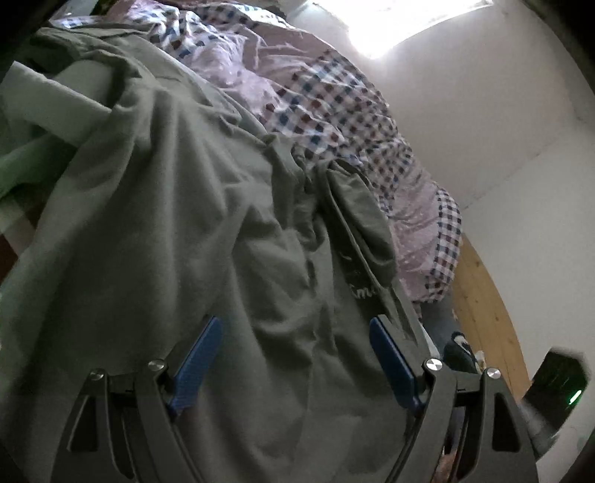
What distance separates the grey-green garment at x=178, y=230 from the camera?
4.9 in.
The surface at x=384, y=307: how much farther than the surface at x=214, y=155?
3.1 in.
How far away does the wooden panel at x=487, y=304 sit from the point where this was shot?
33.3 in.
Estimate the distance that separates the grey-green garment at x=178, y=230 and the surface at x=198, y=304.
1.8 in.
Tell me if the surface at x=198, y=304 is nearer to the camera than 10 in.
Yes.
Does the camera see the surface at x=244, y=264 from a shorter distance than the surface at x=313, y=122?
Yes.
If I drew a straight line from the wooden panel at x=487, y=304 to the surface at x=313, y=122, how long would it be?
45.7 in.
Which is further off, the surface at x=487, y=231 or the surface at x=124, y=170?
The surface at x=487, y=231.
